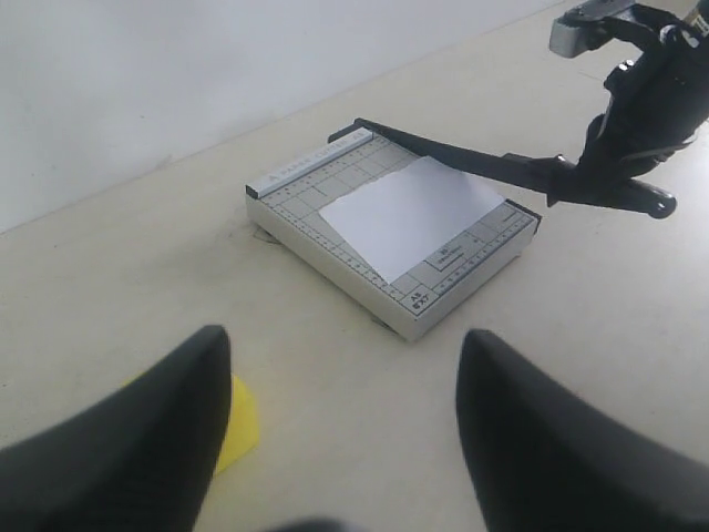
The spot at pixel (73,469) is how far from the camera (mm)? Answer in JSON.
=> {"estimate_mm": 62}
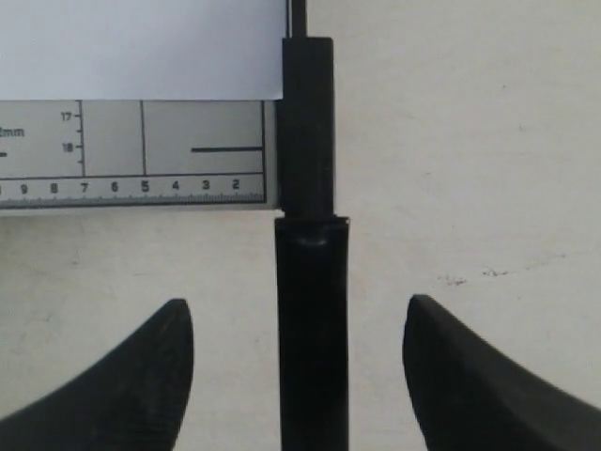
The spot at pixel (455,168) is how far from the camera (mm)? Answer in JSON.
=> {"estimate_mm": 189}
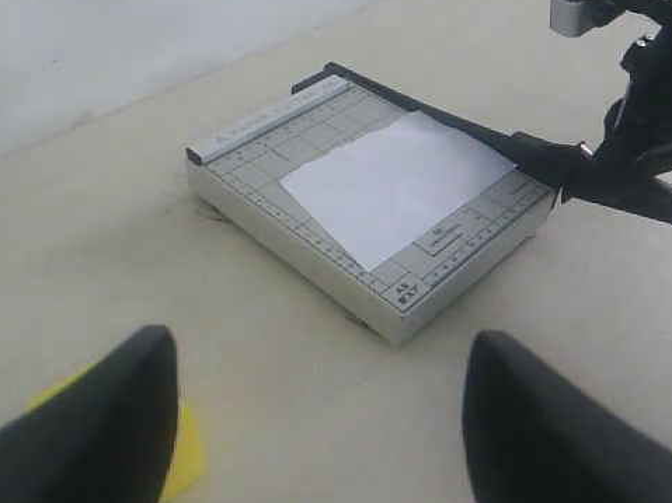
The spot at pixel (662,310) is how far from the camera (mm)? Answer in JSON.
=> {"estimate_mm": 476}
